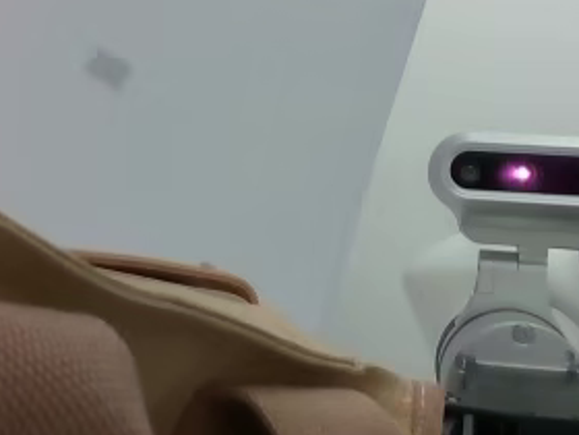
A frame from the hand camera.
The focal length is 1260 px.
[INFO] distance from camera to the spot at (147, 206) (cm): 78.2
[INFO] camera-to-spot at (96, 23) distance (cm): 77.0
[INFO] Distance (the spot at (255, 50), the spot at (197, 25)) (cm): 3.9
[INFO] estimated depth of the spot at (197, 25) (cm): 77.1
